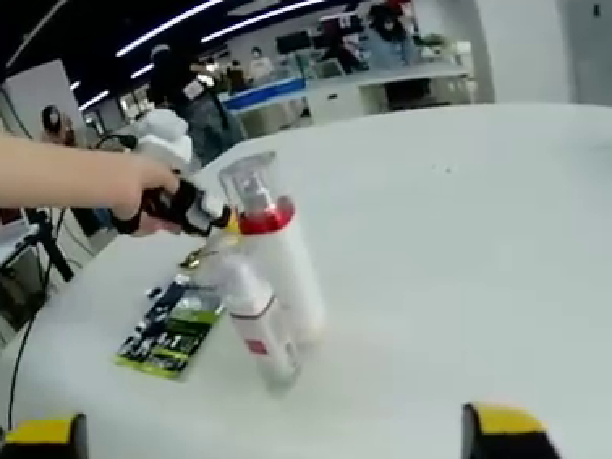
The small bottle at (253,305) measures 4cm across.
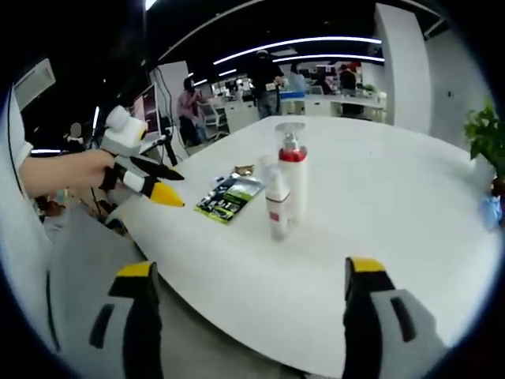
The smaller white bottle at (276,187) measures 3cm across.
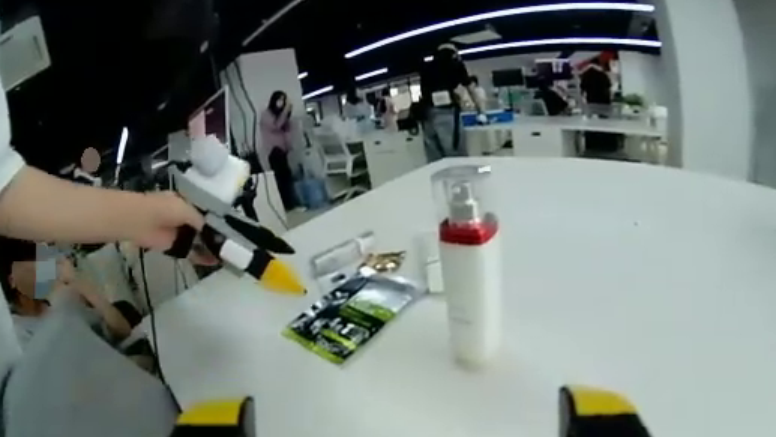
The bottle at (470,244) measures 4cm across.
